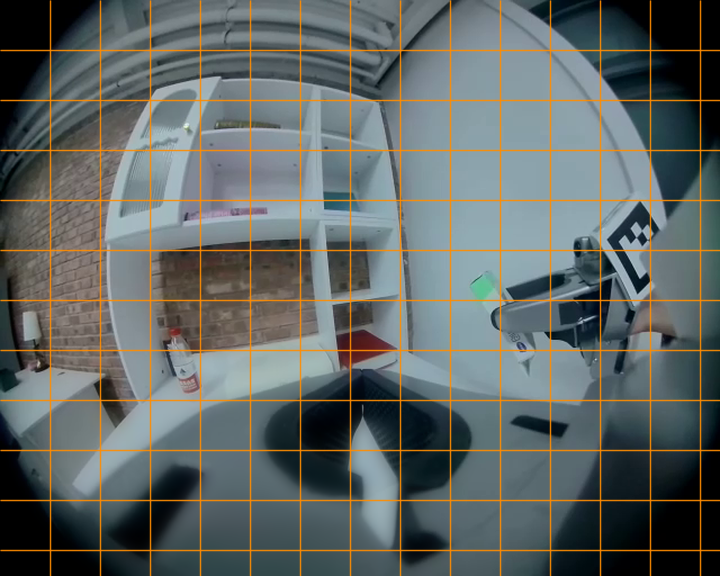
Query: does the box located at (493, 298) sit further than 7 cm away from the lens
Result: yes
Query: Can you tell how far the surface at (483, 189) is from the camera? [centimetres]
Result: approximately 54.9 cm
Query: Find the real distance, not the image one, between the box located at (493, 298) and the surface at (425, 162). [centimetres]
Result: approximately 96.4 cm
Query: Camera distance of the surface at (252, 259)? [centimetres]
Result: approximately 65.6 cm
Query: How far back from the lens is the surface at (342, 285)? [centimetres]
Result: approximately 84.0 cm
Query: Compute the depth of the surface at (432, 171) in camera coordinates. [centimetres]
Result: approximately 75.2 cm
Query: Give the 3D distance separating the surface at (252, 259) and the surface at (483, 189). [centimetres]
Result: approximately 101.2 cm
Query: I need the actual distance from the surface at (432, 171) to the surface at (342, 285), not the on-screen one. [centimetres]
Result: approximately 76.6 cm
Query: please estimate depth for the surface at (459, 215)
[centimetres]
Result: approximately 67.6 cm
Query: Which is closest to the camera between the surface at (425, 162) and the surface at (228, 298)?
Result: the surface at (228, 298)
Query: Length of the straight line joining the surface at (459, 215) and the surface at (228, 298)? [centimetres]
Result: approximately 107.9 cm
